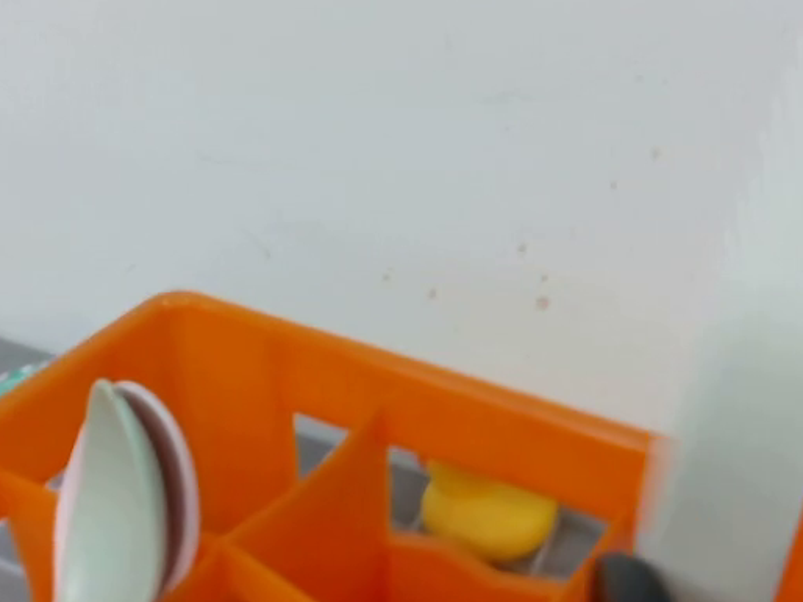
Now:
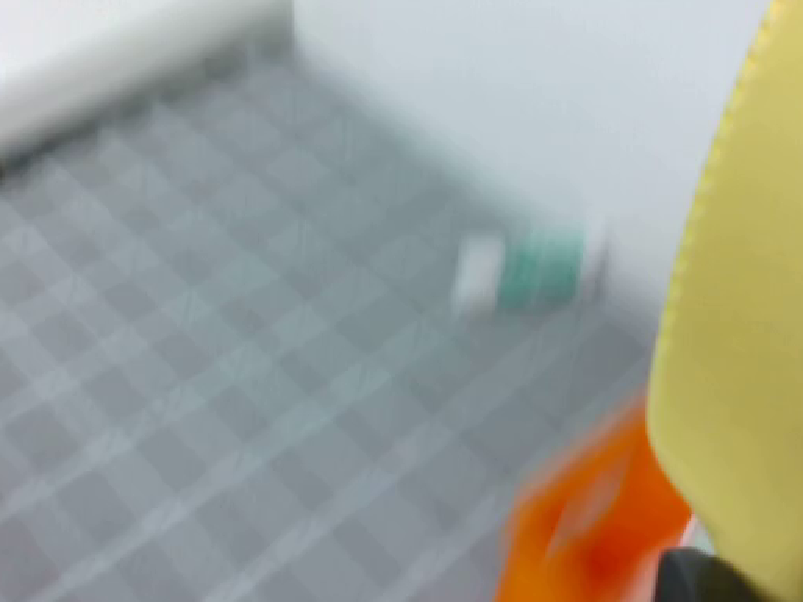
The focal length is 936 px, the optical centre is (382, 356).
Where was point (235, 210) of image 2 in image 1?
out of view
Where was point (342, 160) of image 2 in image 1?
out of view
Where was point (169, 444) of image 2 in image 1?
out of view
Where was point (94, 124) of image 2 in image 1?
out of view
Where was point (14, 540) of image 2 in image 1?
out of view
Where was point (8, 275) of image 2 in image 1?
out of view
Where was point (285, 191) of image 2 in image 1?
out of view
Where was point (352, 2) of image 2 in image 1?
out of view
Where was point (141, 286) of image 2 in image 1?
out of view
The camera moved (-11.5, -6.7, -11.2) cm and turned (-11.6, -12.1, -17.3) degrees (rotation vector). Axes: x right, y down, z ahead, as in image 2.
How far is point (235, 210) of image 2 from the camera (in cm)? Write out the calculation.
In image 1: out of view, so can't triangulate
Depth by eye: about 57.5 cm
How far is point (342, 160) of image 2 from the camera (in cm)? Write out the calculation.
In image 1: out of view, so can't triangulate
Depth by eye: about 61.4 cm
